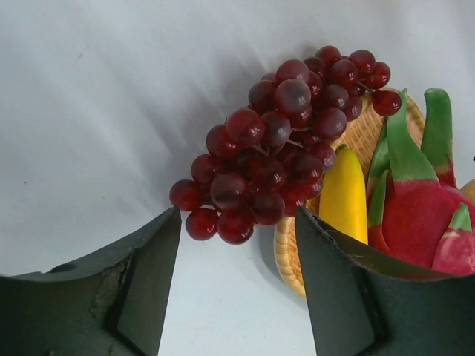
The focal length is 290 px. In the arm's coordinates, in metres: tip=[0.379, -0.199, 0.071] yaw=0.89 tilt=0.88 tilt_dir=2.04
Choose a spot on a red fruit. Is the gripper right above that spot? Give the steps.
Red fruit: at (187, 196)
Spot straight below the gripper: (227, 210)
Error right in the picture: about -0.016 m
Error up in the picture: about 0.007 m
Picture right, in the arm's axes = (cos(yaw), sin(yaw)) = (cos(0.89), sin(0.89)) = (0.629, 0.777)
Picture up, in the arm's axes = (-sin(yaw), cos(yaw)) = (-0.777, 0.629)
Move = error right * picture right + error up * picture up = -0.016 * (0.629, 0.777) + 0.007 * (-0.777, 0.629) = (-0.016, -0.008) m
New position = tip + move = (0.379, -0.199) + (-0.016, -0.008) = (0.363, -0.207) m
Distance to move = sqrt((-0.016)^2 + (-0.008)^2) = 0.018 m
Lined up (within 0.02 m)? 0.018 < 0.02, so yes
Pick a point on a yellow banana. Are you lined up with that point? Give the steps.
Yellow banana: at (342, 209)
Spot straight below the gripper: (227, 210)
Error right in the picture: about 0.098 m
Error up in the picture: about -0.011 m
Picture right, in the arm's axes = (cos(yaw), sin(yaw)) = (cos(0.89), sin(0.89)) = (0.629, 0.777)
Picture up, in the arm's axes = (-sin(yaw), cos(yaw)) = (-0.777, 0.629)
Move = error right * picture right + error up * picture up = 0.098 * (0.629, 0.777) + (-0.011) * (-0.777, 0.629) = (0.070, 0.069) m
New position = tip + move = (0.379, -0.199) + (0.070, 0.069) = (0.449, -0.130) m
Distance to move = sqrt(0.070^2 + 0.069^2) = 0.098 m
Lined up (within 0.02 m)? 0.098 >= 0.02, so no
